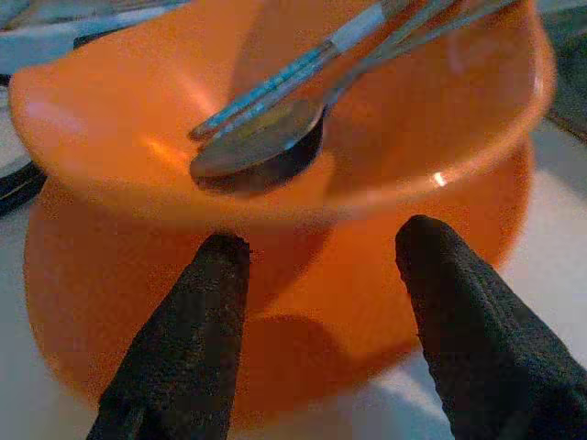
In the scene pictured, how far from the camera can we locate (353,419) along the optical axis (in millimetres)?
105

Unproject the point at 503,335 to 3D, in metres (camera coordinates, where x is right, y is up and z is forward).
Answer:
(0.033, -0.018, 0.060)

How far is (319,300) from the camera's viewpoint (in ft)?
0.41

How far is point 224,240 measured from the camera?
9.2cm

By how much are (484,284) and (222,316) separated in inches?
1.95

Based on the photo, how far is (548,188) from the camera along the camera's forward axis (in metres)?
0.17

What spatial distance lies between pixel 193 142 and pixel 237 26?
72 millimetres

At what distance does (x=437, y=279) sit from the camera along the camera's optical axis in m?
0.08

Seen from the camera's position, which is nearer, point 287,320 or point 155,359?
point 155,359

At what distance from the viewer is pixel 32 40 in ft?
0.92

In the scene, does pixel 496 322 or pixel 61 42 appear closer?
pixel 496 322

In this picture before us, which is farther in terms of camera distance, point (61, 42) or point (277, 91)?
point (61, 42)

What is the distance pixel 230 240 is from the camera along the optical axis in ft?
0.30

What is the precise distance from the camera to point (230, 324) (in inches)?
3.01

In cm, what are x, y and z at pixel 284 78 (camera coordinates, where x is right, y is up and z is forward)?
(-0.6, 6.4, 16.7)

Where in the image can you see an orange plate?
[274, 367]

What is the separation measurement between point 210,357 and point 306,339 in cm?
5.5

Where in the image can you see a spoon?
[256,152]

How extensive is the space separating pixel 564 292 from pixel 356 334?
0.266ft
